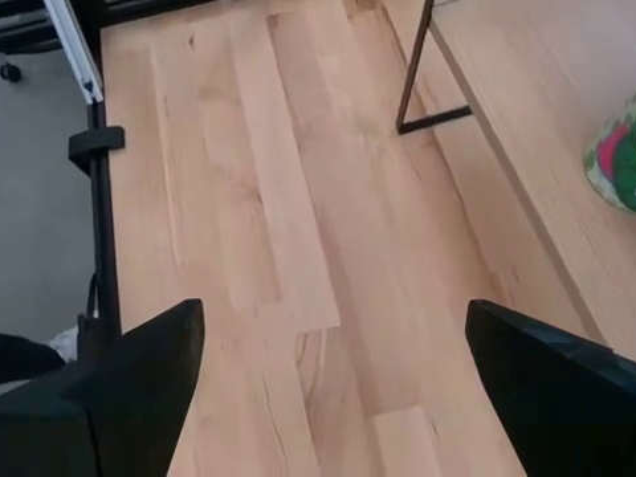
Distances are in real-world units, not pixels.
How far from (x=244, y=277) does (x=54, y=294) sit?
113.1 cm

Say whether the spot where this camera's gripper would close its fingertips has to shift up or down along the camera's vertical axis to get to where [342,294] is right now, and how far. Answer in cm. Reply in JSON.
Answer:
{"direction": "down", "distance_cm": 3.1}

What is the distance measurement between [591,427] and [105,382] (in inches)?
3.01

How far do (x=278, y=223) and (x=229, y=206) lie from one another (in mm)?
53

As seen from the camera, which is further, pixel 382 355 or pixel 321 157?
pixel 321 157

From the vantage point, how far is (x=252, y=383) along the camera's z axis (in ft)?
1.199

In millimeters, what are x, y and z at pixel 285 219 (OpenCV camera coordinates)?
(-32, -18, 415)

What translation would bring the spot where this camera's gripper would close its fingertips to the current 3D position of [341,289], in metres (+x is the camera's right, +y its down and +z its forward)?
(0.014, 0.027, 0.280)

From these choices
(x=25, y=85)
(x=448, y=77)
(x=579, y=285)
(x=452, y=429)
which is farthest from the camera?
(x=25, y=85)

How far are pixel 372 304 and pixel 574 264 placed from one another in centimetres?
17.6

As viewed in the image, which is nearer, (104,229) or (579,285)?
(579,285)

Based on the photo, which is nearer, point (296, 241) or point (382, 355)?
point (382, 355)

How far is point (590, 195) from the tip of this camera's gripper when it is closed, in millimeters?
213

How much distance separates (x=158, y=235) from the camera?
1.367 ft

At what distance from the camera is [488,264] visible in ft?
1.280

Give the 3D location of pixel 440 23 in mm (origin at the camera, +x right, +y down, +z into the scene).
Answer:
(85, -149, 301)

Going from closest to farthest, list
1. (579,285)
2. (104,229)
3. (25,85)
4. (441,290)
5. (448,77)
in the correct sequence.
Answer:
(579,285) < (441,290) < (104,229) < (448,77) < (25,85)

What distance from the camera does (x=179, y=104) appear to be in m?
0.469

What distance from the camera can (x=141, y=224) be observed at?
42.2 centimetres

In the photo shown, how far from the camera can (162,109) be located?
467 millimetres

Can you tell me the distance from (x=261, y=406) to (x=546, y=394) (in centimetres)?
31.3

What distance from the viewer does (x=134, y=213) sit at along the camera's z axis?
1.398 ft

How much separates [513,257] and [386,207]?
0.122 metres

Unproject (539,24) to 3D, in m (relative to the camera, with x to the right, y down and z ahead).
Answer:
(0.150, -0.145, 0.295)

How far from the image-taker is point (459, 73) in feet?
0.952

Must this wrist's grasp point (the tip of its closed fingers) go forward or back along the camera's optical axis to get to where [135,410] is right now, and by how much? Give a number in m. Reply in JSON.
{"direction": "back", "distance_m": 0.040}

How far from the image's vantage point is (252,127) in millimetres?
453
